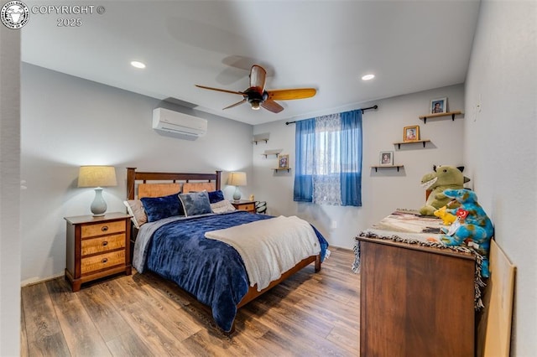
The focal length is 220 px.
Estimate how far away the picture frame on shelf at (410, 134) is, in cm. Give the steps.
Opposite edges: (403, 133), (419, 133)
Real size ~ 24.7 cm
Size in pixels = 419 - 403 = 16 px
Depth = focal length * real size / size in pixels = 220 * 24.7 / 16 = 339.6 cm
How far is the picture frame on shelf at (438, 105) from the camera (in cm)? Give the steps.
Opposite edges: (430, 106), (447, 106)
Real size ~ 23.3 cm
Size in pixels = 447 - 430 = 17 px
Depth = focal length * real size / size in pixels = 220 * 23.3 / 17 = 301.5 cm
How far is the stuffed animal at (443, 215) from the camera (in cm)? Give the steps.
Opposite edges: (438, 208), (453, 223)
Real size ~ 14.0 cm
Size in pixels = sqrt((453 - 438)**2 + (223 - 208)**2) = 21 px
Depth = focal length * real size / size in pixels = 220 * 14.0 / 21 = 146.7 cm
